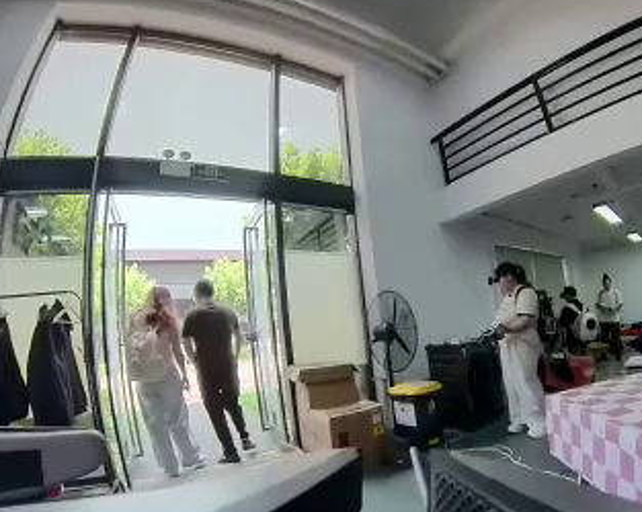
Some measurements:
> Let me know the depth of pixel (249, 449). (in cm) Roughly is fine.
240 centimetres.
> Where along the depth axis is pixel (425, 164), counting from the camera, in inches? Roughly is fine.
135 inches.
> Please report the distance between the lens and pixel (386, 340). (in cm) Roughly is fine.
252 centimetres.
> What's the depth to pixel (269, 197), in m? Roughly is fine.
2.80 metres.
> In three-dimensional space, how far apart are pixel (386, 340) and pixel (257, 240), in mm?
1490 millimetres.
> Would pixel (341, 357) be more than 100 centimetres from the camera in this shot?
Yes.
